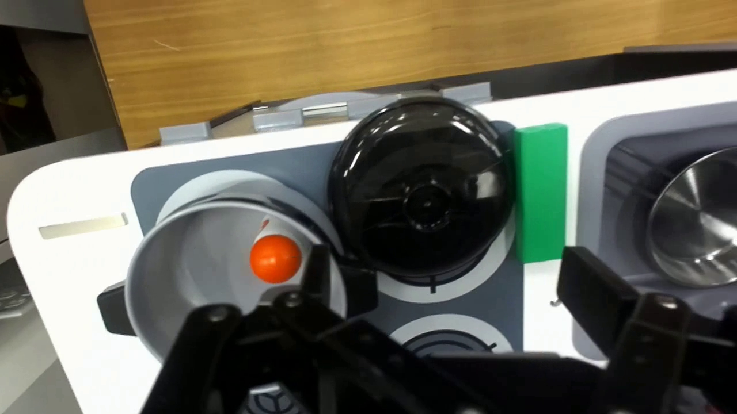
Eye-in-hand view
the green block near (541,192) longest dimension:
92 mm
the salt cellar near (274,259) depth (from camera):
237 mm
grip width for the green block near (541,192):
31 mm
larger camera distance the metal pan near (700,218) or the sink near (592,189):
the metal pan
